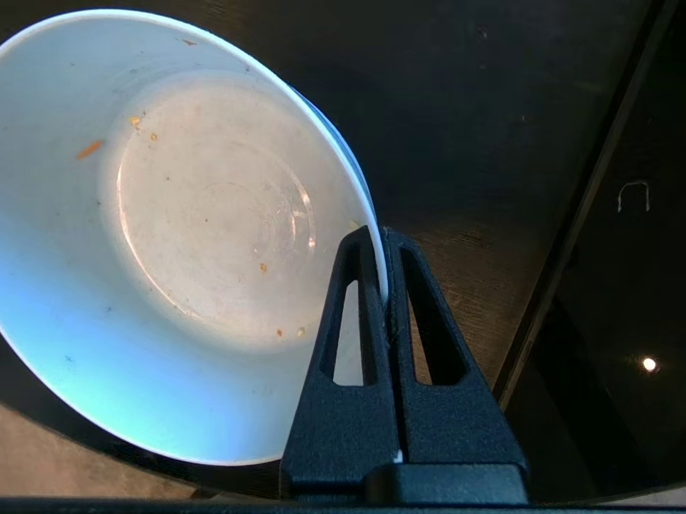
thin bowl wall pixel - column 168, row 214
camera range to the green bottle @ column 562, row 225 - no green bottle in view
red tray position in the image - not in view
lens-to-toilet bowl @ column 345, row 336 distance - can't see any toilet bowl
